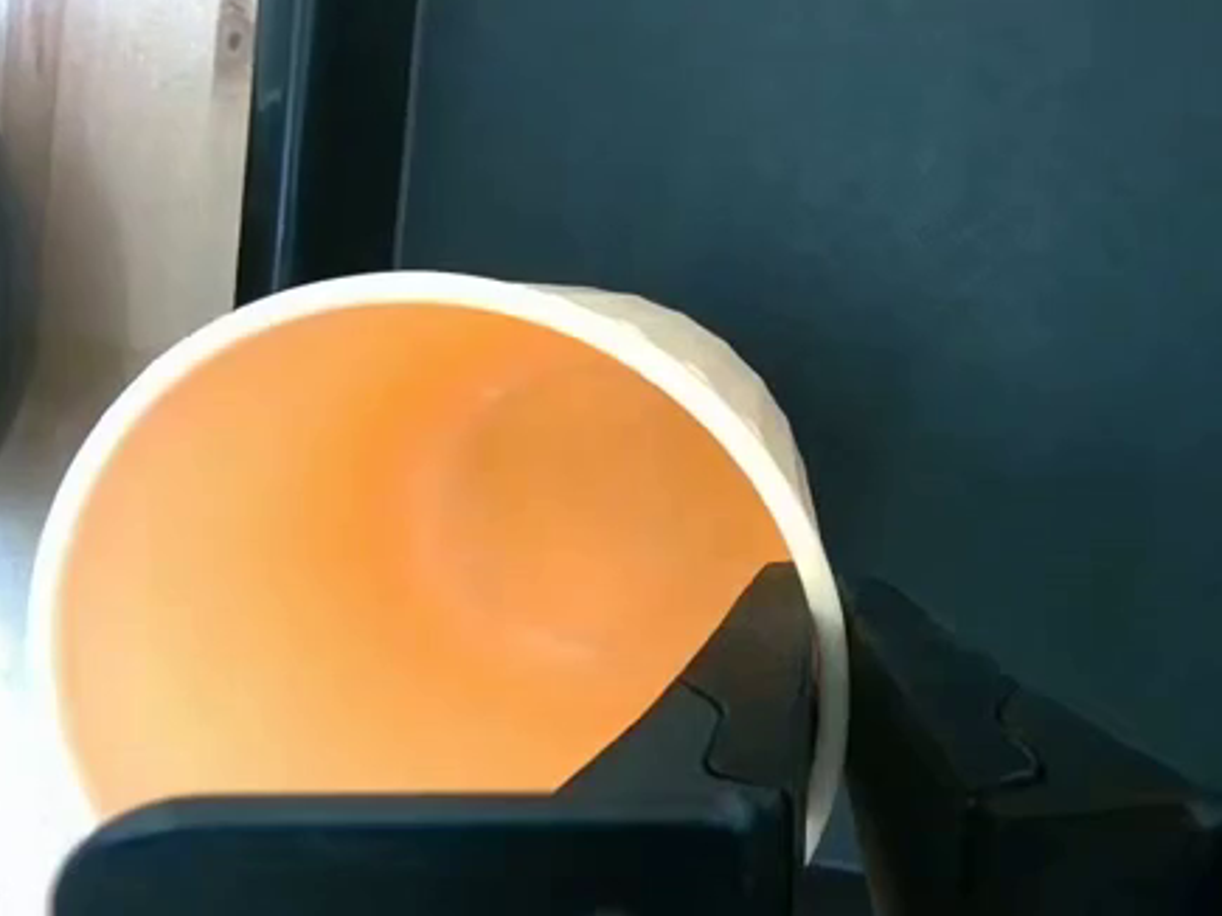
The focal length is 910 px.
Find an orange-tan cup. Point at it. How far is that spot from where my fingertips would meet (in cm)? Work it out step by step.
Where the fingertips would meet: at (823, 606), depth ≈ 11.0 cm
Orange-tan cup: at (434, 498), depth ≈ 15.2 cm
Forward = object depth − fingertip depth = 15.2 − 11.0 = 4.2 cm
Right of the fingertips ≈ -6.1 cm
Down from the fingertips ≈ -1.0 cm
Total distance = √(forward² + right² + down²) = √(4.2² + (-6.1)² + (-1.0)²) = 7.5 cm
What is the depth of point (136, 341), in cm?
19.5
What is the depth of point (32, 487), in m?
0.197
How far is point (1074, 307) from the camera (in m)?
0.183
